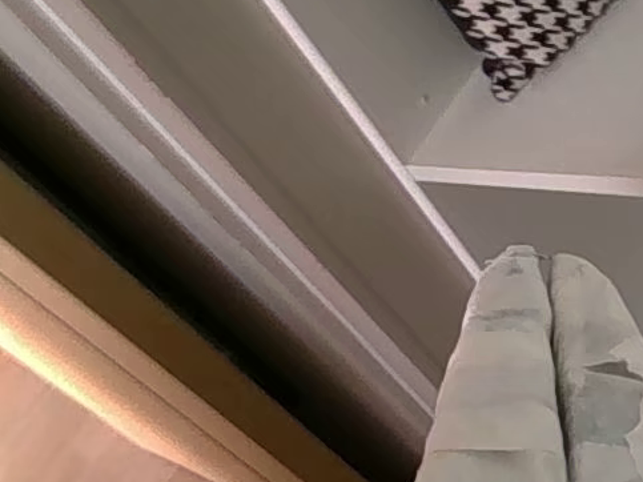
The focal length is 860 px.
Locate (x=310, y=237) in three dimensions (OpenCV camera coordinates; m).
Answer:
(-0.006, -0.002, 0.677)

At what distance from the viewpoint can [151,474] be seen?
1.60 metres

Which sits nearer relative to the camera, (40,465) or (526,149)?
(526,149)

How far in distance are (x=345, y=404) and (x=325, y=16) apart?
364 millimetres

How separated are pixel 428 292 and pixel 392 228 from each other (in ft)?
0.23

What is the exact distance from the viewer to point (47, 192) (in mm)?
689

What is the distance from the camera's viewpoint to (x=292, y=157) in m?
0.65

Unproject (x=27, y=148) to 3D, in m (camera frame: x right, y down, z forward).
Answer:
(-0.208, -0.064, 0.672)

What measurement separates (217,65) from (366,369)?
29.9 centimetres

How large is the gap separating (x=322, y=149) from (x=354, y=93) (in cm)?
5.0

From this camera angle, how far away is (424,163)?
68.5 cm

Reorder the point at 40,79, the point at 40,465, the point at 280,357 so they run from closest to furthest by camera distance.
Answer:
the point at 40,79 < the point at 280,357 < the point at 40,465

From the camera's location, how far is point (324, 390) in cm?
80.6

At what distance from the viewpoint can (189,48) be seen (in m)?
0.60

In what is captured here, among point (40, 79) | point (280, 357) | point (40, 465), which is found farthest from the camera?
point (40, 465)

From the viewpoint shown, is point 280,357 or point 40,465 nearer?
point 280,357

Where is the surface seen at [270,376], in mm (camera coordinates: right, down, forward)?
(-44, 125, 803)

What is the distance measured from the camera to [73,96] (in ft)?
2.06

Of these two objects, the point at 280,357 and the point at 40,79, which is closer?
the point at 40,79

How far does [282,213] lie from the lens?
2.169 ft

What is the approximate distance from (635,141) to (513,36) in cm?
11.7

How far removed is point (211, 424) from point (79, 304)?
0.709 ft

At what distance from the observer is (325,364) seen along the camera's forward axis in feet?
2.54
